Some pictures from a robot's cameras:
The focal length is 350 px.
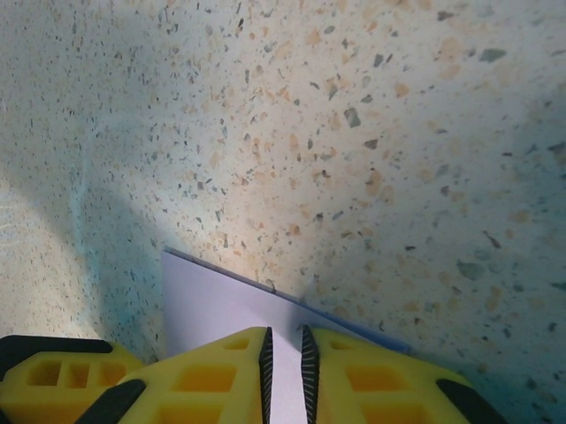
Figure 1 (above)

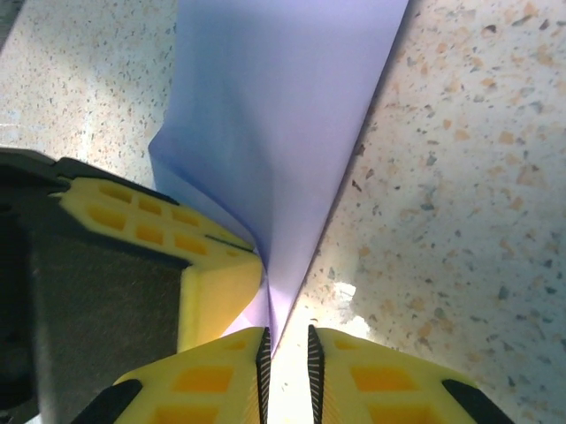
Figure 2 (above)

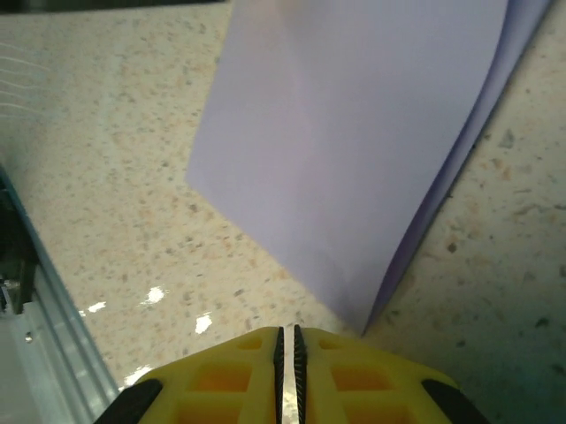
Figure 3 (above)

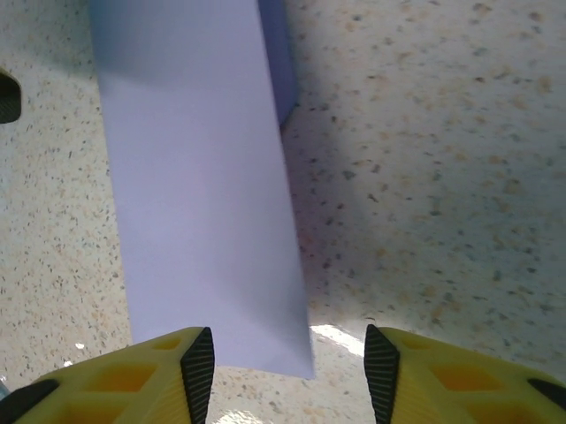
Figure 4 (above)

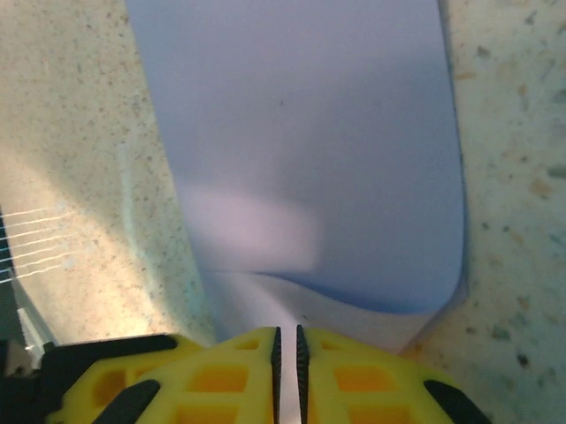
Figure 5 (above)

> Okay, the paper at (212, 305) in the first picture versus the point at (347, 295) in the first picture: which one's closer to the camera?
the point at (347, 295) in the first picture
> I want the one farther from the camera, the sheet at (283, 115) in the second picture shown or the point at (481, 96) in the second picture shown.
the sheet at (283, 115) in the second picture shown
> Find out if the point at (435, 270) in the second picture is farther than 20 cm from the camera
no
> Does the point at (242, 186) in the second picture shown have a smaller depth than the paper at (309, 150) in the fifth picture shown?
no
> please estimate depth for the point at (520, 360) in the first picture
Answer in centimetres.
6.3 cm
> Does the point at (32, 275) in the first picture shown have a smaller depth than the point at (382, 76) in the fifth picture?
no
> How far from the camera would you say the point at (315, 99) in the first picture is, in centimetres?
8.3 cm
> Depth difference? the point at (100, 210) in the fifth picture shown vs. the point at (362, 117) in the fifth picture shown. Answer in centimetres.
12.8 cm
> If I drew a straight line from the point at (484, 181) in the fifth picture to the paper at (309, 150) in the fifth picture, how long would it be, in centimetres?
4.1 cm
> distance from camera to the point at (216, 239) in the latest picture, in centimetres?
12.6 cm
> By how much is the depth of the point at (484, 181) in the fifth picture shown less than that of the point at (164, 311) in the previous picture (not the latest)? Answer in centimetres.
8.9 cm
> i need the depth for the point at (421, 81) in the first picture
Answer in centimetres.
6.8 cm
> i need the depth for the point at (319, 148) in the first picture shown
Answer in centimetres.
8.4 cm
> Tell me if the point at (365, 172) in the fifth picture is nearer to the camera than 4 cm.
no
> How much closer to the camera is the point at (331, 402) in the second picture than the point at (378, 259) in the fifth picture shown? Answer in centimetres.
2.2 cm
